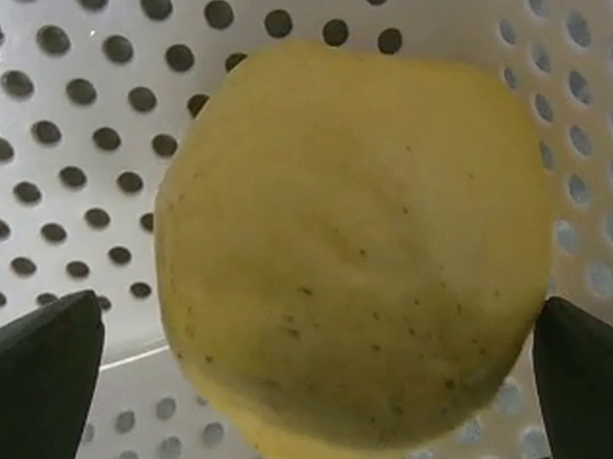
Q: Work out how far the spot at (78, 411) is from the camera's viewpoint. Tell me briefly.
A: Estimated at 0.141 m.
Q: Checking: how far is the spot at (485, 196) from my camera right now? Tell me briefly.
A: Estimated at 0.124 m.
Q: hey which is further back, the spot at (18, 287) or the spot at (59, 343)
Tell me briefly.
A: The spot at (18, 287), it's more distant.
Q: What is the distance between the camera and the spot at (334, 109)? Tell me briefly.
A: Depth: 0.123 m.
